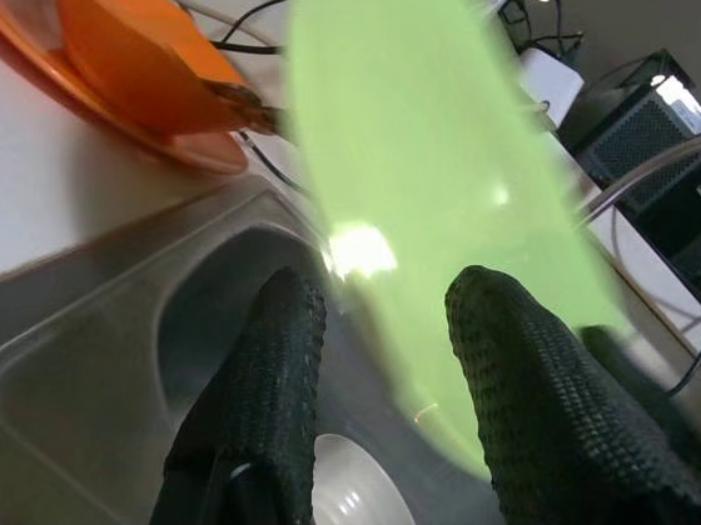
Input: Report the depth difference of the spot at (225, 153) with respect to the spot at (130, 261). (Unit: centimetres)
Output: 18.3 centimetres
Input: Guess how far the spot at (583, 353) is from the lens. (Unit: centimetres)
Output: 7.0 centimetres
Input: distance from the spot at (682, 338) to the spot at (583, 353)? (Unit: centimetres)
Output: 61.6 centimetres
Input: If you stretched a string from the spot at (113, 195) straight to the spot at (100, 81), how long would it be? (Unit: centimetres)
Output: 9.1 centimetres
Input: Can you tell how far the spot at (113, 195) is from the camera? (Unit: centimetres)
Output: 24.5 centimetres
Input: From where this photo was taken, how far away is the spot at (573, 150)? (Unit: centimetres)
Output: 64.0 centimetres
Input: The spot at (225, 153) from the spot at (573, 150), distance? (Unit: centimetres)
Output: 45.3 centimetres
